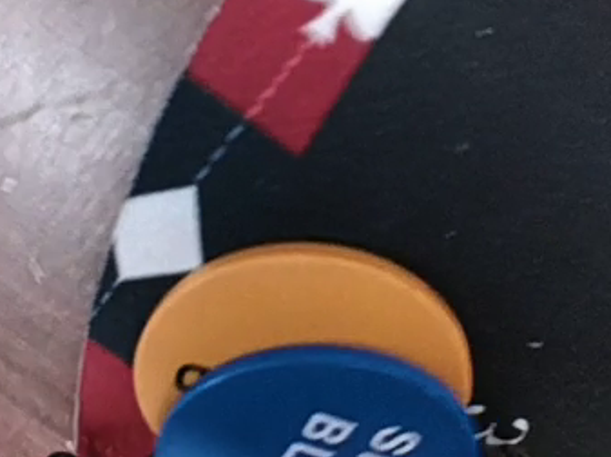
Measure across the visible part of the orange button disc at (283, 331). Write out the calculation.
Real size ≈ 4.3 cm
Endpoints: (138, 345), (454, 315)
Size in the image = √((454 − 138)² + (345 − 315)²) = 317 px
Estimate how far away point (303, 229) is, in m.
0.08
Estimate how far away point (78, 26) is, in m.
0.07
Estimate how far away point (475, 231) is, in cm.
7.5
